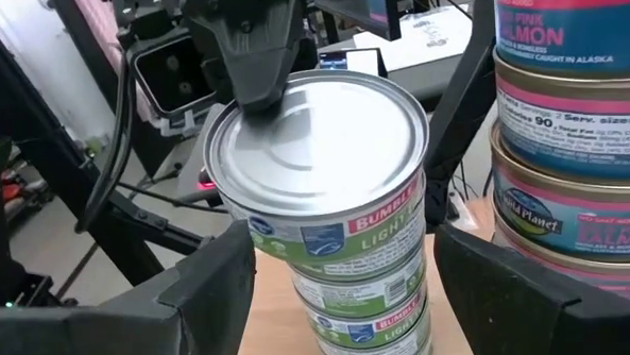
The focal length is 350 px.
Question: Guess how far the pink tins at x=572, y=124 is from the lens. Roughly is fine.
Answer: 0.12 m

Question: What's the range from the camera to point x=310, y=133? Roughly is fine.
Answer: 0.14 m

Question: How far back from the lens is point x=524, y=163? Roughly is fine.
Answer: 0.15 m

Question: How far into the scene is point x=165, y=152, counting from the camera? Roughly is fine.
Answer: 2.90 m

Question: From the camera, how far is point x=171, y=165? Roughly is fine.
Answer: 2.94 m

Question: From the pink tins at x=572, y=124, how far is point x=228, y=57? Roughly is fine.
Answer: 0.14 m

Question: How far is point x=310, y=133 from point x=341, y=102? Roughly is fine.
Answer: 0.02 m

Question: Point x=341, y=102: more than 0.058 m from the lens or not? True or false?
Answer: true

